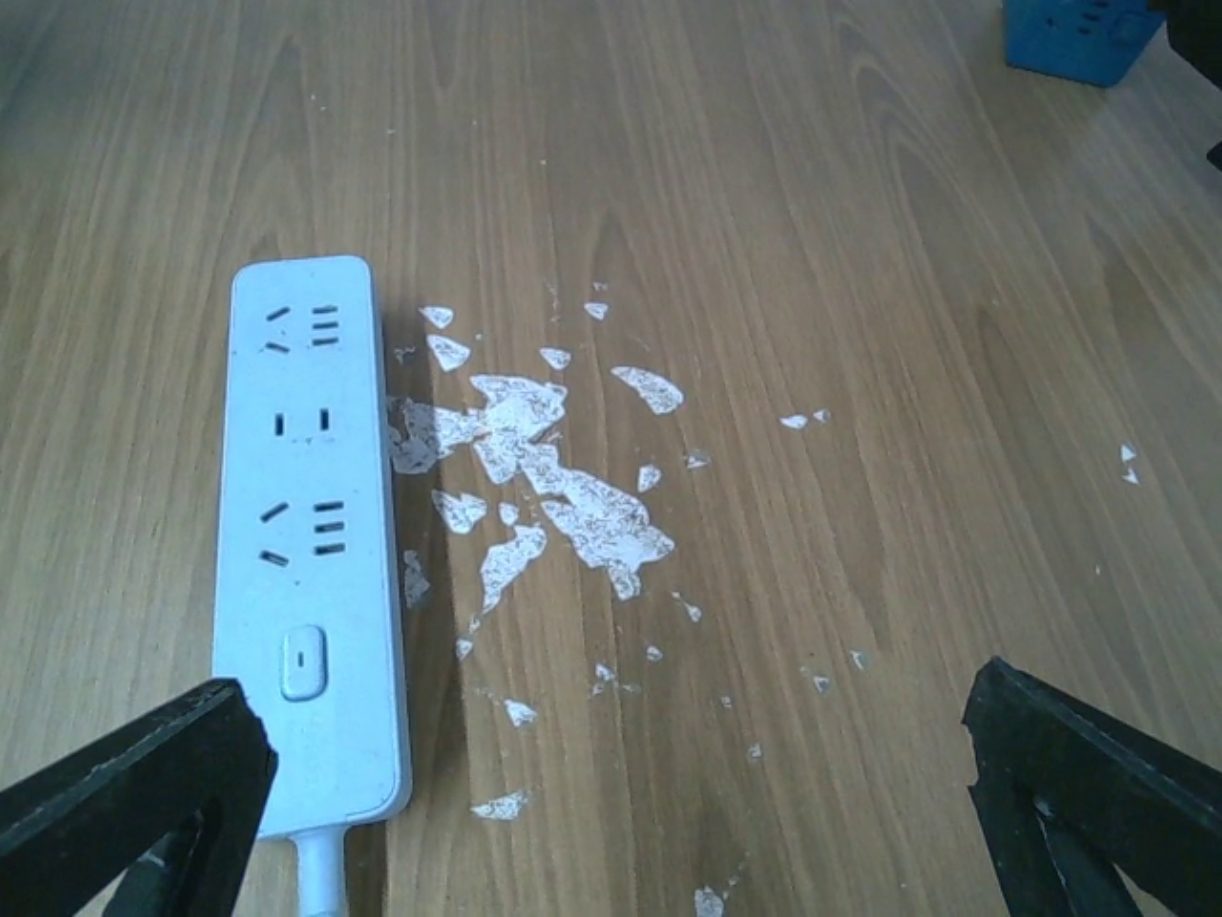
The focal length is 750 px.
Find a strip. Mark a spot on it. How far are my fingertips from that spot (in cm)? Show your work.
Where the fingertips would meet: at (617, 718), depth ≈ 9.6 cm
Strip: at (316, 518), depth ≈ 20.3 cm
Forward = object depth - fingertip depth = 20.3 - 9.6 = 10.7 cm
Right of the fingertips ≈ -8.2 cm
Down from the fingertips ≈ -1.7 cm
Straight-line distance = sqrt(forward^2 + right^2 + down^2) = sqrt(10.7^2 + (-8.2)^2 + (-1.7)^2) = 13.6 cm
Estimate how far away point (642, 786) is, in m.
0.202
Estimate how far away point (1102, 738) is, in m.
0.072
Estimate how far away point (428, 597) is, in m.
0.222
